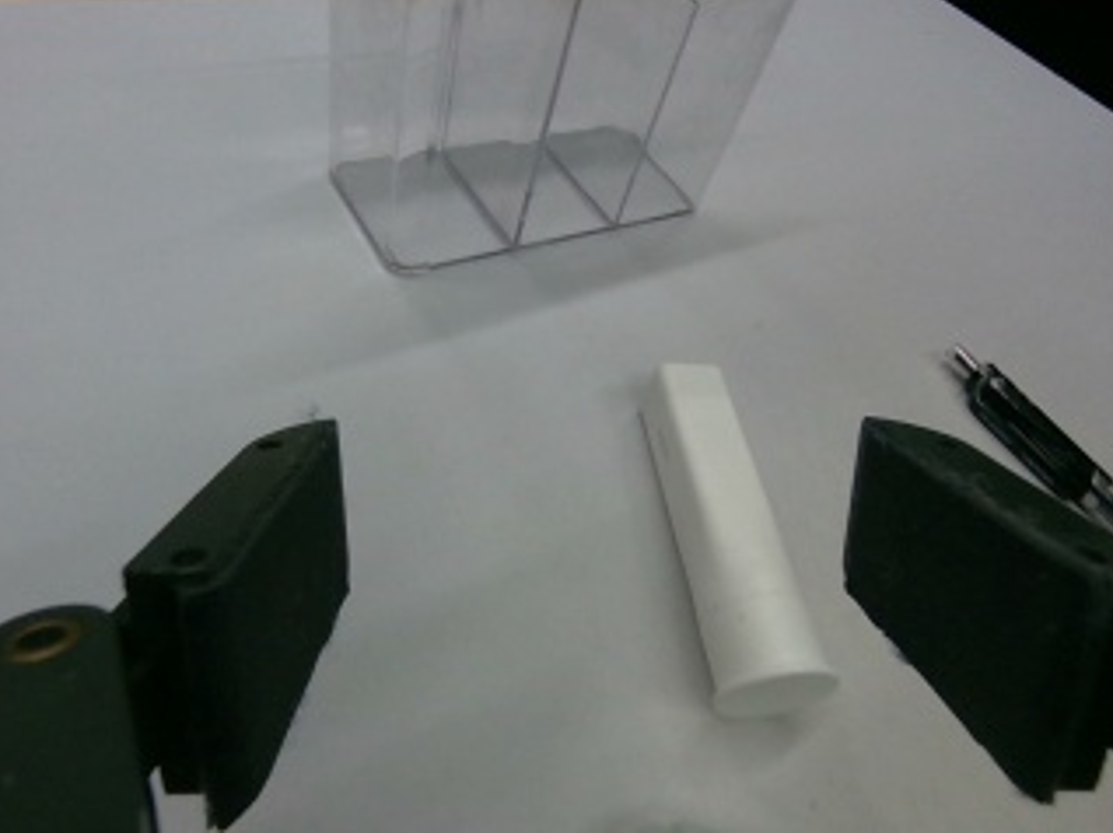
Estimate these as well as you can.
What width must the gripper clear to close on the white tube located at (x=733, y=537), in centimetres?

2.4

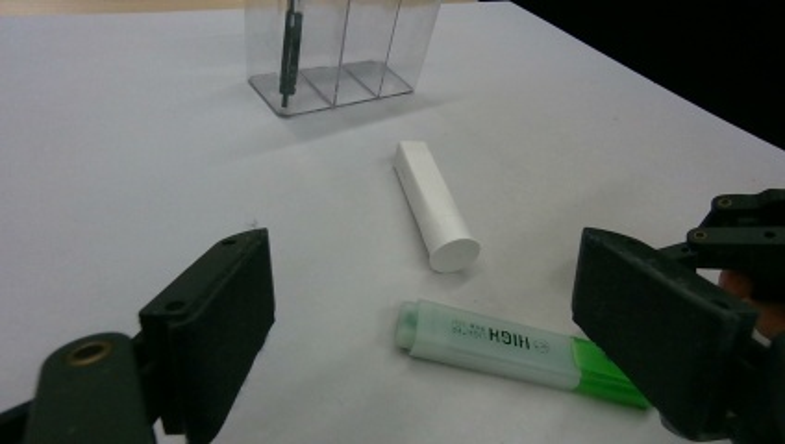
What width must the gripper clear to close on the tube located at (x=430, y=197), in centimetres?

2.4

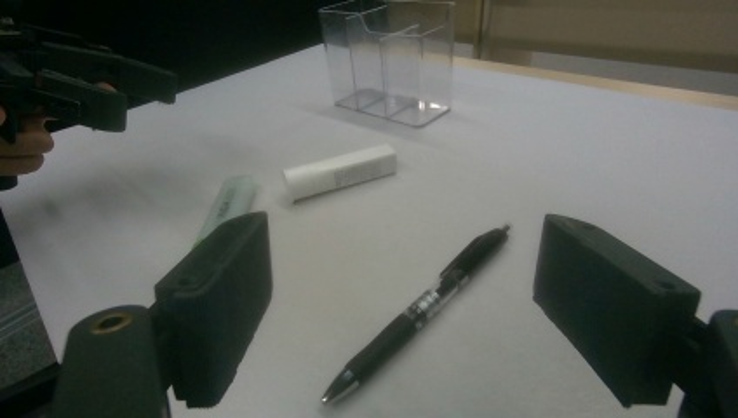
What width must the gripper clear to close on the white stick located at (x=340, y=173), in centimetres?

2.4

